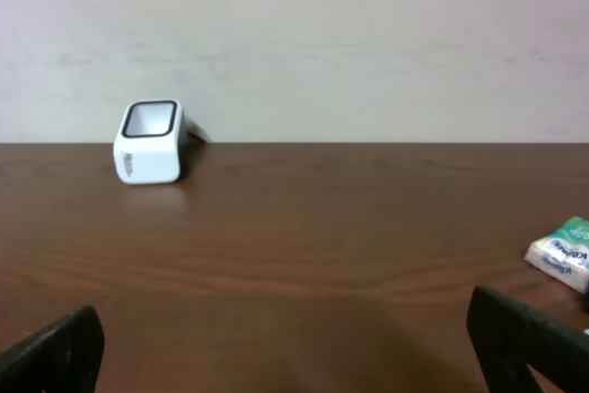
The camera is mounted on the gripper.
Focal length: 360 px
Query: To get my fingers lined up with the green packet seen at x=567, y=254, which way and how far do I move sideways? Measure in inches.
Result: 10.1 inches to the right
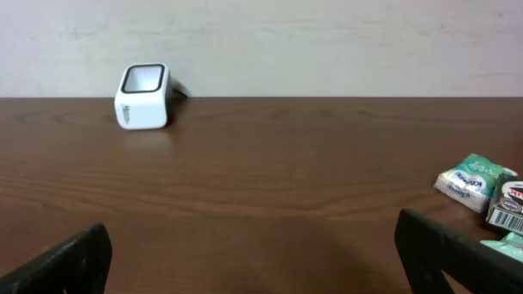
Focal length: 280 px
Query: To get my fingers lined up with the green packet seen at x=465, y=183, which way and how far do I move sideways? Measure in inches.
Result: 9.9 inches to the right
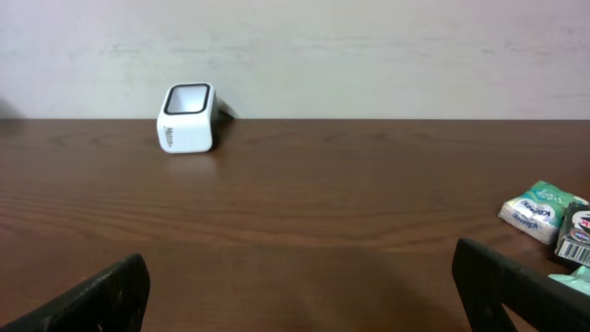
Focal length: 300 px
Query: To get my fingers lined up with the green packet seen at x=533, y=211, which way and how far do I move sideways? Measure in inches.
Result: 10.0 inches to the right
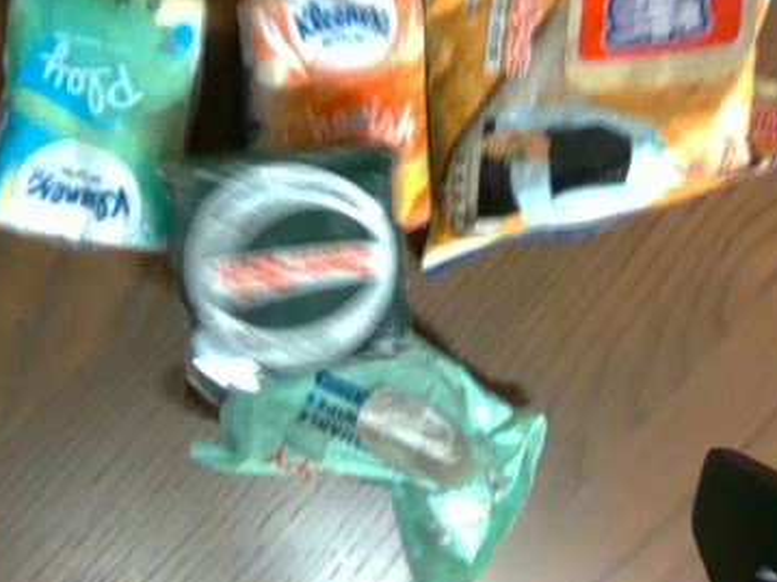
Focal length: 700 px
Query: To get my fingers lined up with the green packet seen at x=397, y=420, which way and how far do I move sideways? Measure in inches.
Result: 1.0 inches to the right
